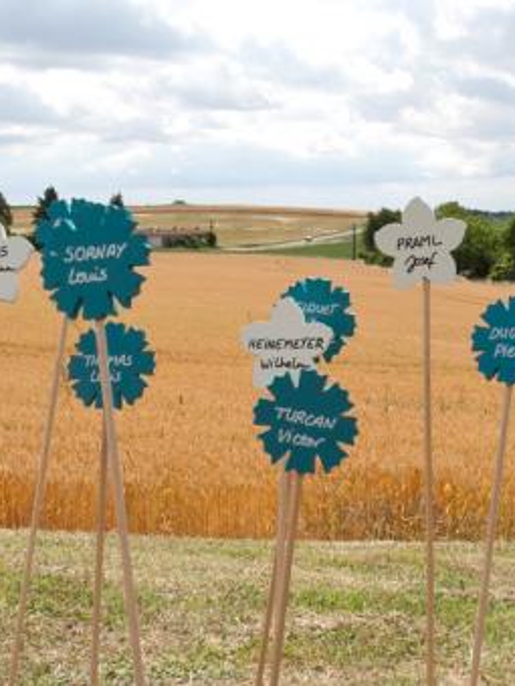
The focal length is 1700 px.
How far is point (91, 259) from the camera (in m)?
3.709
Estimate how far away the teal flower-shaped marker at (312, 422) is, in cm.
376.4
